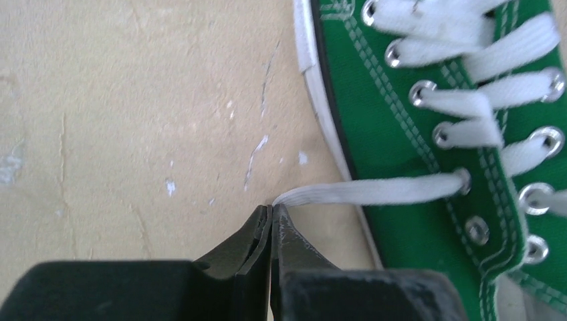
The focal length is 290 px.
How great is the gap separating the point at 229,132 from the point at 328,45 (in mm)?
64

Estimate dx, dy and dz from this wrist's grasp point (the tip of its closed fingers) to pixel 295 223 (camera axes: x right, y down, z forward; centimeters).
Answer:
(1.2, 0.6, 0.3)

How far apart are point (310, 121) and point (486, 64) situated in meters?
0.075

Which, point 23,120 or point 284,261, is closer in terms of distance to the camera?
point 284,261

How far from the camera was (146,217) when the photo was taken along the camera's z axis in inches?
6.05

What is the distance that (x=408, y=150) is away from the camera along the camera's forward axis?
10.9 cm

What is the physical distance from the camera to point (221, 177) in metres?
0.148

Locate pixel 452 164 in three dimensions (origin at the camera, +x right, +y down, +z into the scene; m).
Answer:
(0.058, 0.000, 0.101)

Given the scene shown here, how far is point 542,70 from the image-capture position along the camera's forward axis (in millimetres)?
84

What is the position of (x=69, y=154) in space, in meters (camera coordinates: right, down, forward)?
(-0.114, -0.004, 0.148)

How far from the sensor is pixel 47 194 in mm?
153

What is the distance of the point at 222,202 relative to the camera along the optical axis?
0.151 meters

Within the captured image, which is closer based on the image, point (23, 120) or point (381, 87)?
point (381, 87)

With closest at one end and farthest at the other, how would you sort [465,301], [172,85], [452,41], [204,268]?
[204,268]
[452,41]
[465,301]
[172,85]

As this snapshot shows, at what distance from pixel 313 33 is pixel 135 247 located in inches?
5.60

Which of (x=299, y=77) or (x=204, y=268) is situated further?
(x=299, y=77)

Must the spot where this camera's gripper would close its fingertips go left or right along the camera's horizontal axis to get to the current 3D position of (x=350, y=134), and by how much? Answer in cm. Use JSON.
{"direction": "right", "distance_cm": 3.2}

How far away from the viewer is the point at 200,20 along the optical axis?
0.442 ft

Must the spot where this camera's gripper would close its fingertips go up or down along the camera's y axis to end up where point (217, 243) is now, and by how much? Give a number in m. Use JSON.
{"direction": "down", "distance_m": 0.018}

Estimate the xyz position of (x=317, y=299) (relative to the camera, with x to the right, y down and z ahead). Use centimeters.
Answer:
(0.3, 1.4, 3.0)

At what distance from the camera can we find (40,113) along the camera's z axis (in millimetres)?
145

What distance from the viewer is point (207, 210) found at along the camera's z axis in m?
0.152

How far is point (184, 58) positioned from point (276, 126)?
0.179ft

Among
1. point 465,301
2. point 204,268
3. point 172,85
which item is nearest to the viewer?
point 204,268

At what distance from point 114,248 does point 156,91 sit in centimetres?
9.0

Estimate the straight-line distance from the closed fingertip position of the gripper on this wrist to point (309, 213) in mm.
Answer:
19

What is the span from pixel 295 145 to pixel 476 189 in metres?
0.079
